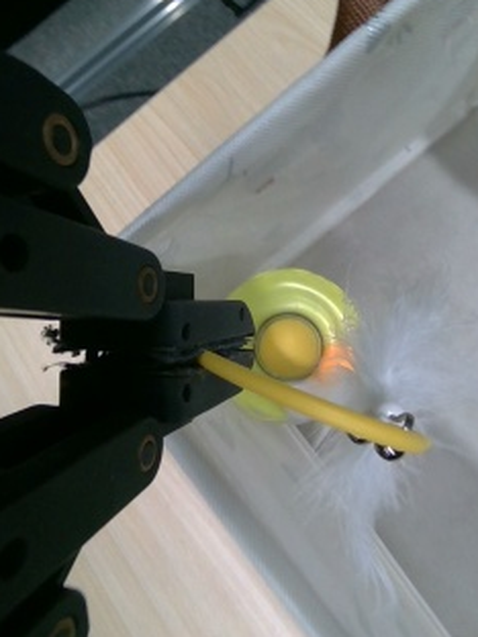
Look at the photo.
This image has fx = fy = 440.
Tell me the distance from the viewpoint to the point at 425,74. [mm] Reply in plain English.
In this image, the depth of the point at 425,74 is roughly 221 mm.
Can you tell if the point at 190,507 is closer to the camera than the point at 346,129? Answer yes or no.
No.
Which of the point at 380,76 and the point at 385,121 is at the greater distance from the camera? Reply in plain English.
Of the point at 380,76 and the point at 385,121, the one farther from the camera is the point at 385,121.
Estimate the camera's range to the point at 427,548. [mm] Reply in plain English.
The camera's distance to the point at 427,548 comes out to 302 mm.
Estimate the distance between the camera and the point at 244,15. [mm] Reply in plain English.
The camera sees the point at 244,15 at a depth of 1037 mm.
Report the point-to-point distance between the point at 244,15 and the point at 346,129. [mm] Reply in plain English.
Measured point to point, the point at 244,15 and the point at 346,129 are 1049 mm apart.
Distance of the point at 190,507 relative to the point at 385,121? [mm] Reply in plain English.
The point at 385,121 and the point at 190,507 sit about 294 mm from each other.
